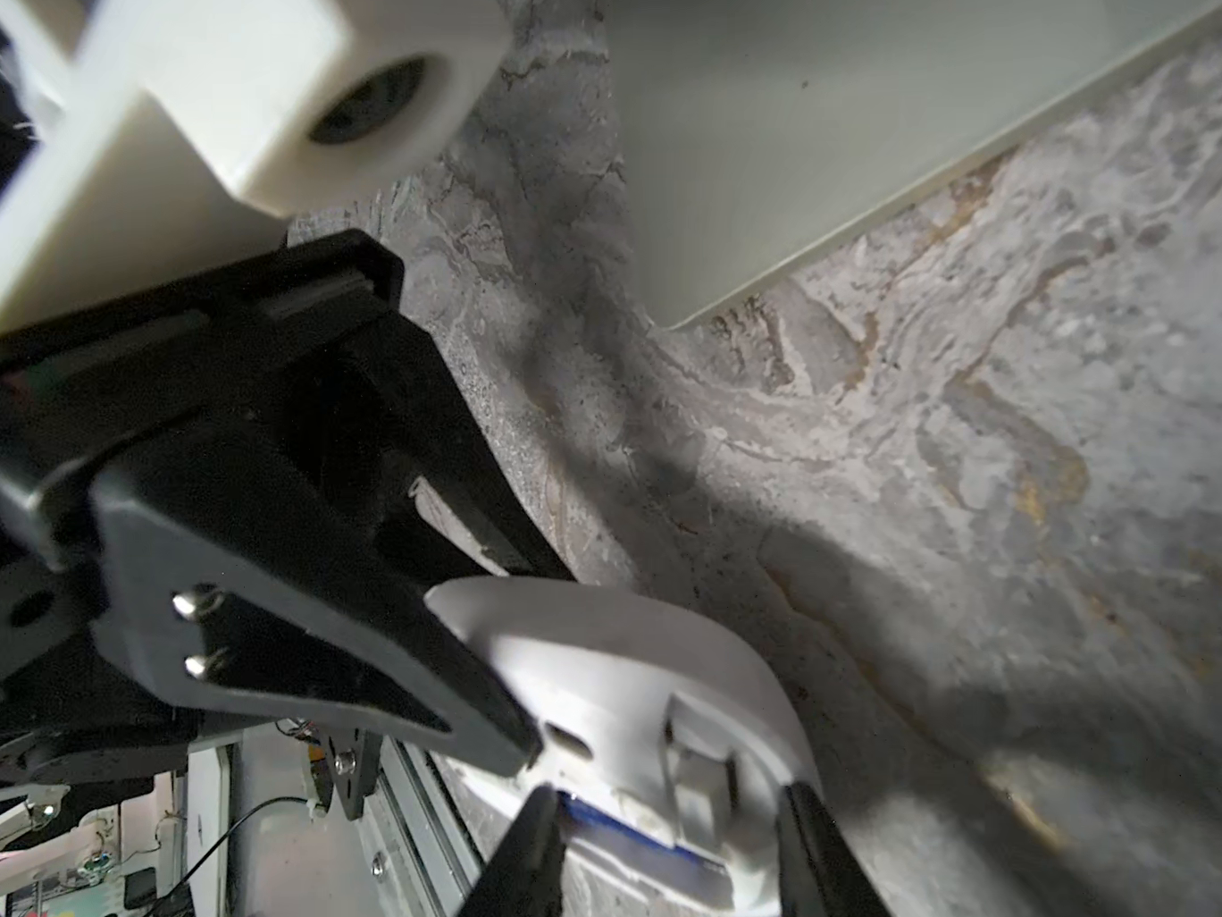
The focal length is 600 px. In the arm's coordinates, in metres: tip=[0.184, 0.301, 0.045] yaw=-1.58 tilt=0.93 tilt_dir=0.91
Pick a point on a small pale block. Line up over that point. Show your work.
Small pale block: at (699, 783)
Spot straight below the gripper: (702, 812)
Error right in the image ≈ 0.000 m
Error up in the image ≈ 0.004 m
Image right, in the arm's axes = (cos(yaw), sin(yaw)) = (cos(-1.58), sin(-1.58)) = (-0.009, -1.000)
Image up, in the arm's axes = (-sin(yaw), cos(yaw)) = (1.000, -0.009)
Move = error right * image right + error up * image up = 0.000 * (-0.009, -1.000) + 0.004 * (1.000, -0.009) = (0.004, 0.000) m
New position = tip + move = (0.184, 0.301) + (0.004, 0.000) = (0.188, 0.301) m
Length of the move = sqrt(0.004^2 + 0.000^2) = 0.004 m
Already lined up (within 0.02 m)? 0.004 < 0.02, so yes
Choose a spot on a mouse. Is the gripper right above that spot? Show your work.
Mouse: at (631, 679)
Spot straight below the gripper: (702, 812)
Error right in the image ≈ -0.009 m
Error up in the image ≈ 0.020 m
Image right, in the arm's axes = (cos(yaw), sin(yaw)) = (cos(-1.58), sin(-1.58)) = (-0.009, -1.000)
Image up, in the arm's axes = (-sin(yaw), cos(yaw)) = (1.000, -0.009)
Move = error right * image right + error up * image up = -0.009 * (-0.009, -1.000) + 0.020 * (1.000, -0.009) = (0.020, 0.009) m
New position = tip + move = (0.184, 0.301) + (0.020, 0.009) = (0.204, 0.310) m
Length of the move = sqrt(0.020^2 + 0.009^2) = 0.022 m
Lined up (within 0.02 m)? 0.022 >= 0.02, so no
